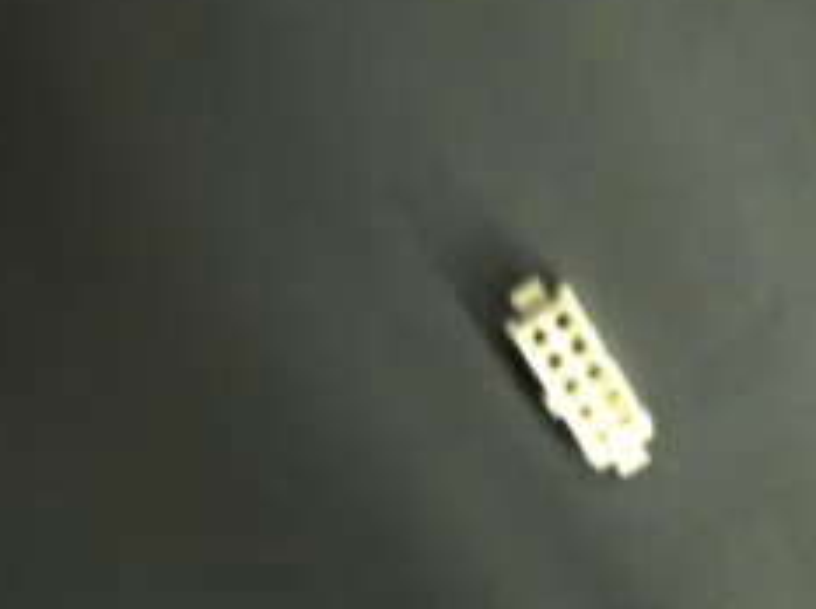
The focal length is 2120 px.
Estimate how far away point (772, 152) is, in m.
0.30
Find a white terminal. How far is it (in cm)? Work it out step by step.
Position in the image: (586, 390)
Edges: (520, 283), (634, 472)
Span in pixels = √((634 - 520)² + (472 - 283)²) = 221 px
Physical span ≈ 3.2 cm
Distance = focal length · physical span / span in pixels = 2120 · 3.2 / 221 = 30.7 cm
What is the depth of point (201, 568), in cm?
30.3
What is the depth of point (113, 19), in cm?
28.2
